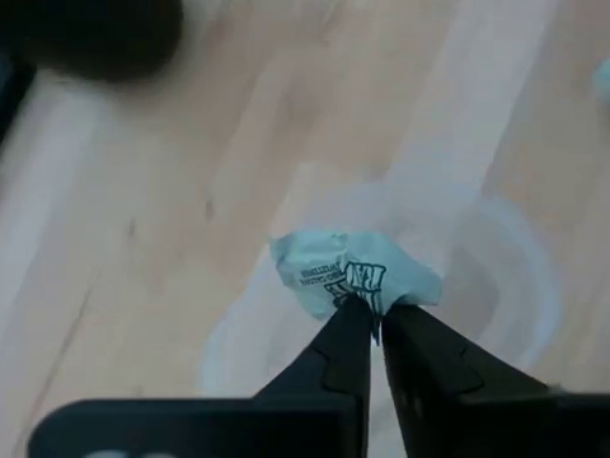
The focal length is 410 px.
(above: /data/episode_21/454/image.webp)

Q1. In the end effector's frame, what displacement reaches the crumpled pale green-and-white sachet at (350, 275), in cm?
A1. 0.6 cm left, then 1.0 cm up, then 0.3 cm back

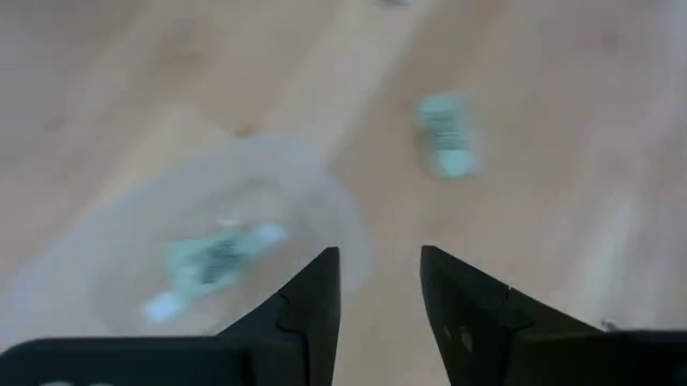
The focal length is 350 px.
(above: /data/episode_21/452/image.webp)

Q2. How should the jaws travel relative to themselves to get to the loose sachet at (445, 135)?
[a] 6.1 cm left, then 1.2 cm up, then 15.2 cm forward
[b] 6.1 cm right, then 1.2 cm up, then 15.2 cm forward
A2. [b]

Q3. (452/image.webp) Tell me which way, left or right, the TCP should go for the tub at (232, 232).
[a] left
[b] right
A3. [a]

